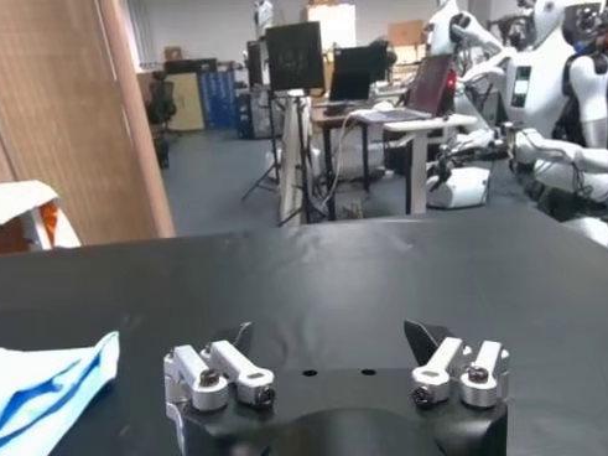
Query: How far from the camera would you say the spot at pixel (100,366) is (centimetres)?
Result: 41.2 cm
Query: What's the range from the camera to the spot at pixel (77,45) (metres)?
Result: 1.982 m
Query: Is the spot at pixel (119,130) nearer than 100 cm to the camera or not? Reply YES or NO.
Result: NO
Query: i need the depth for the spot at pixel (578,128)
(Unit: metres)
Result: 1.960 m
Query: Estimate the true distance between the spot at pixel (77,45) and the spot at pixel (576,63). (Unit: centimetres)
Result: 233.6 cm
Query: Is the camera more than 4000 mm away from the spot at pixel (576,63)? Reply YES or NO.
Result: NO
